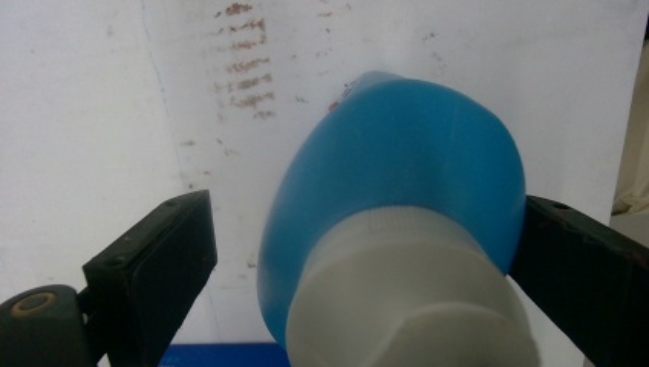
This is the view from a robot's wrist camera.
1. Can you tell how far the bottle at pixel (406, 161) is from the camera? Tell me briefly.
Its depth is about 5.8 centimetres.
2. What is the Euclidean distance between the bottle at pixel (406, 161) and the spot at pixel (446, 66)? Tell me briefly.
Roughly 18.4 centimetres in a straight line.
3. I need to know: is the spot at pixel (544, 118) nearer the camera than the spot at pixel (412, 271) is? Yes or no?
no
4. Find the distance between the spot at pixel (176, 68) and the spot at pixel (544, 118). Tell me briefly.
Best guess: 24.5 centimetres.
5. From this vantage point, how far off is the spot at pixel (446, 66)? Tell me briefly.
I'd say 21.4 centimetres.
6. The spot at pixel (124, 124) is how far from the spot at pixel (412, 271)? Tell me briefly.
It's about 24.9 centimetres.
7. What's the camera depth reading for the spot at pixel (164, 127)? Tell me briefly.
The spot at pixel (164, 127) sits about 23.1 centimetres away.
